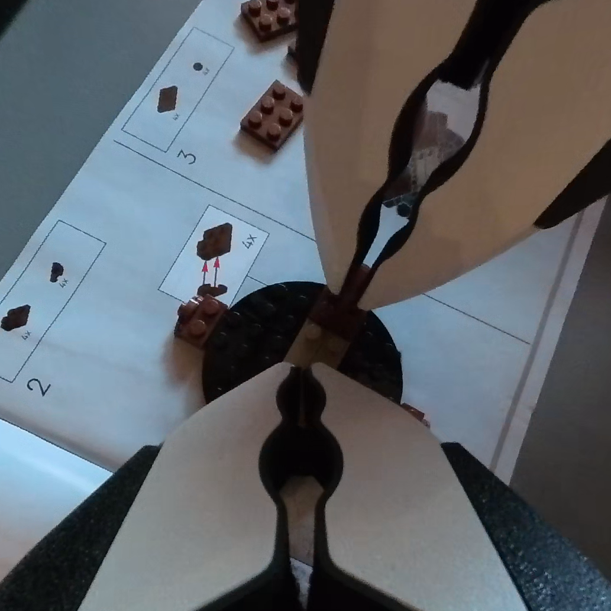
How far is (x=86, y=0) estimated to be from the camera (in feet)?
0.68

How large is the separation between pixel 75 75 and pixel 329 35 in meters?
0.12

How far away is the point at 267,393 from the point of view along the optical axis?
0.11 meters

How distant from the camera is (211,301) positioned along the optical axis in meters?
0.15

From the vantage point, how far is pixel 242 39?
20.9 centimetres

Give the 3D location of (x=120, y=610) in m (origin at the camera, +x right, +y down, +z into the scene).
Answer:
(-0.026, 0.042, 0.058)

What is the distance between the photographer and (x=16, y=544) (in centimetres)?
11.6

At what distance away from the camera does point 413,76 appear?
10.9 centimetres

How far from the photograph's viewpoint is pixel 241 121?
0.19 metres

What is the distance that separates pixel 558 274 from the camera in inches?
7.31

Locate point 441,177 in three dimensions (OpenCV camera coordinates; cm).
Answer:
(3.2, -2.8, 12.0)

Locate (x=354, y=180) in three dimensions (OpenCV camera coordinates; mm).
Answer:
(12, -28, 124)

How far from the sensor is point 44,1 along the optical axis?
20.3 cm
